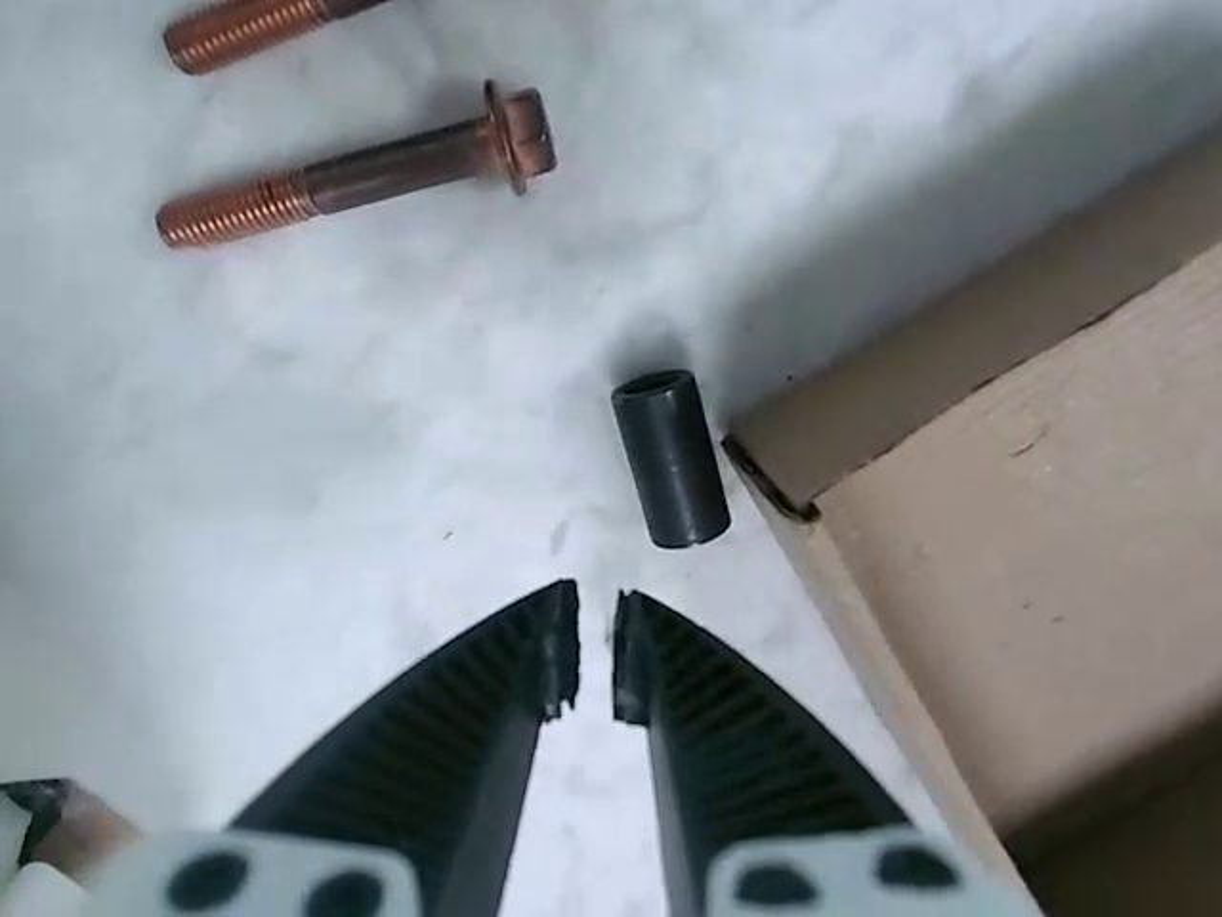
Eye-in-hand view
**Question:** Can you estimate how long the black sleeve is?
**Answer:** The maximum extent of the black sleeve is roughly 36 mm.

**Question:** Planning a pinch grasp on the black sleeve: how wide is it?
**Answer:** To fit around the black sleeve, the fingers should spread 17 mm.

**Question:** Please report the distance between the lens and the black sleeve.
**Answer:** In camera coordinates, the black sleeve has a depth of 170 mm.

